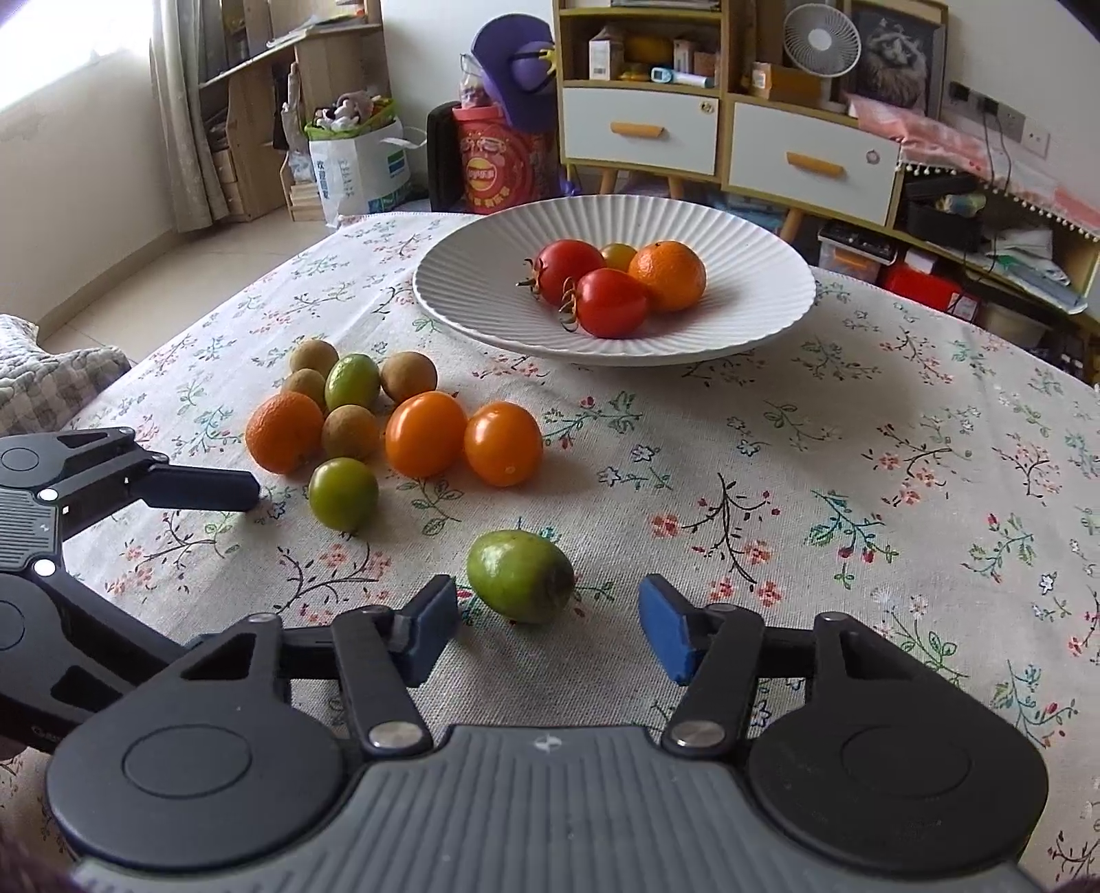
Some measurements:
What's the oval green fruit's width in m?
Answer: To grasp the oval green fruit, the gripper must open about 0.033 m.
Which one is farther, camera-wise: the table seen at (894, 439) or the oval green fruit?
Answer: From the camera's viewpoint, the farther of the table and the oval green fruit is the table.
